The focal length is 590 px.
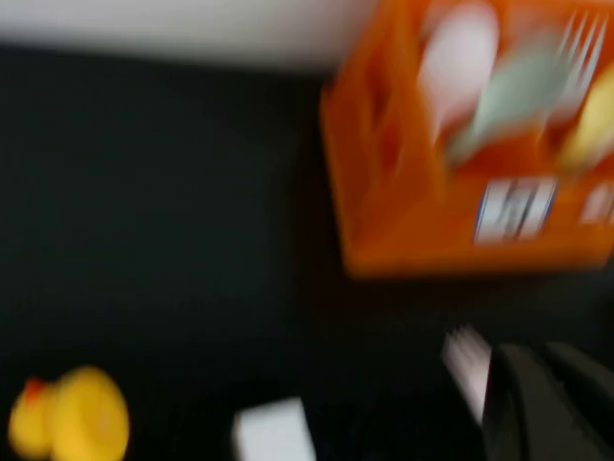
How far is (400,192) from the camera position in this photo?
312 millimetres

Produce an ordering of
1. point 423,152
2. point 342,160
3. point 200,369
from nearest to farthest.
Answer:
point 423,152, point 200,369, point 342,160

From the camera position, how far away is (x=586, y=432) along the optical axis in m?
0.081

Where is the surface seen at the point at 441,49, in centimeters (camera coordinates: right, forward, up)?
(7.0, 31.3, 9.4)

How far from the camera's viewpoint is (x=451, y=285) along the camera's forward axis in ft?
1.279

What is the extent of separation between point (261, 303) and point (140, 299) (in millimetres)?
69

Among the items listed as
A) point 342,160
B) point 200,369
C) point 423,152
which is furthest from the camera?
point 342,160

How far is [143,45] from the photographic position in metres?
0.394

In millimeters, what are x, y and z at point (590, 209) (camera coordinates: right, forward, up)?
(164, 347, 12)

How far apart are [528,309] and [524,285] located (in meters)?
0.016

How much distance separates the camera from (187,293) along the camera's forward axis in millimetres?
342

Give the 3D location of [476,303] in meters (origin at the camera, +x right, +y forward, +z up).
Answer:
(0.111, 0.390, -0.048)

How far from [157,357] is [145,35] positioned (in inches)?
8.35

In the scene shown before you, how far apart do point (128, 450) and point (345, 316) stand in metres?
0.142

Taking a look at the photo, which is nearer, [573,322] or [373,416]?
[373,416]

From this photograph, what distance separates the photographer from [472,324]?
383mm

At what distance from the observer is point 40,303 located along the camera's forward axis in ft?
1.050

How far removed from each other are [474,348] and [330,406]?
0.338 feet

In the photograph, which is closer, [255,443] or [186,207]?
[255,443]

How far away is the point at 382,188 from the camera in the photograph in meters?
0.325

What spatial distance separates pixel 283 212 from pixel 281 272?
0.132ft

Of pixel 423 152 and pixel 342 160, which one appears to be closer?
pixel 423 152

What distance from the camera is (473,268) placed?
39.9cm
